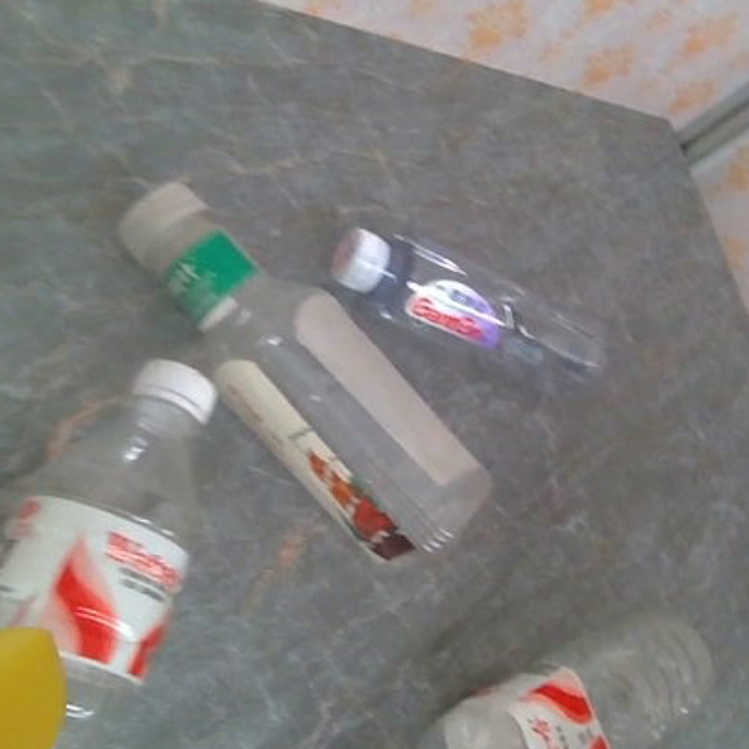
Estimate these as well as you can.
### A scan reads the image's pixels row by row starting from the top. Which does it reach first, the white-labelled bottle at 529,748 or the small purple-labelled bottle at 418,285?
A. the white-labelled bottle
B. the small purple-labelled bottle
B.

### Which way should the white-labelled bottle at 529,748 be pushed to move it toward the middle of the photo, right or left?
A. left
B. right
A.

